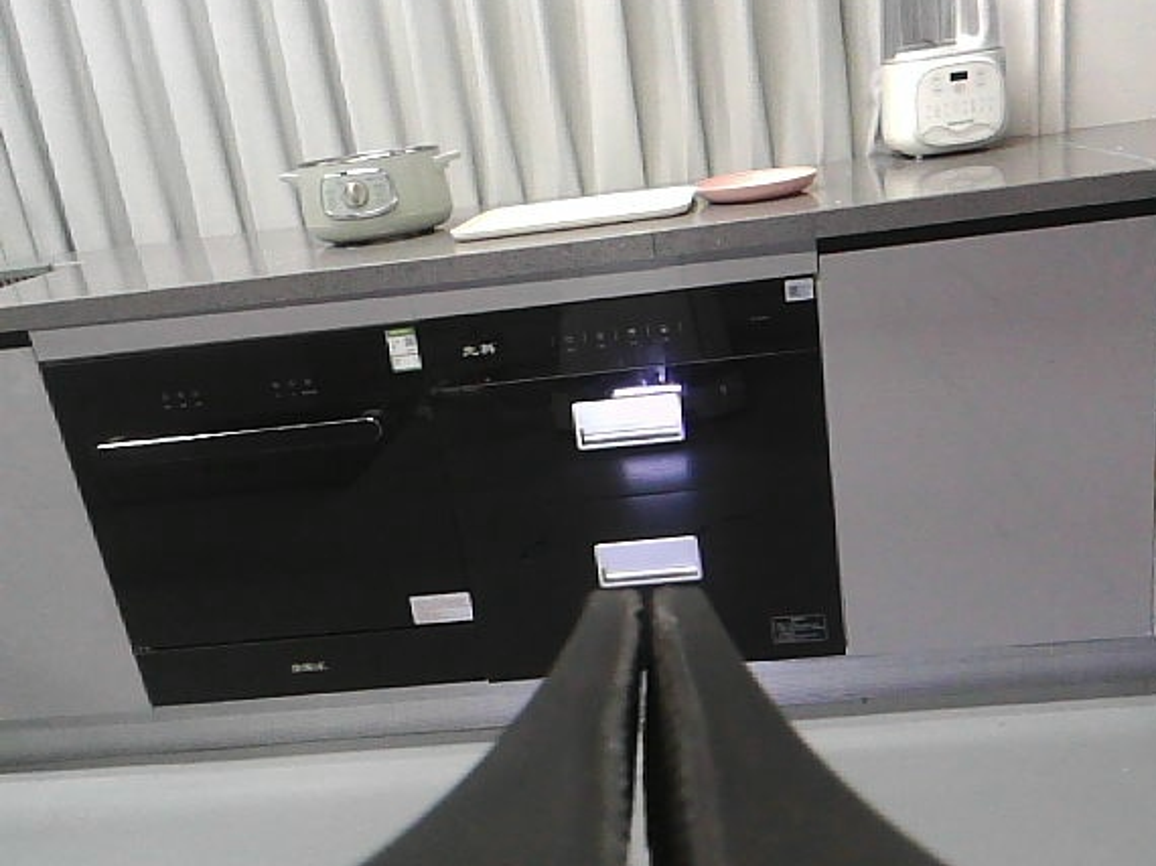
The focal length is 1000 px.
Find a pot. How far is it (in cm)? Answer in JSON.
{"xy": [372, 195], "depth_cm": 161.2}
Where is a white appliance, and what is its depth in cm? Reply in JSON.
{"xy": [944, 57], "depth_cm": 170.9}
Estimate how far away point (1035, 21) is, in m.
1.84
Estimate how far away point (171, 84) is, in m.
2.03
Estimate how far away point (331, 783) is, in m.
1.67
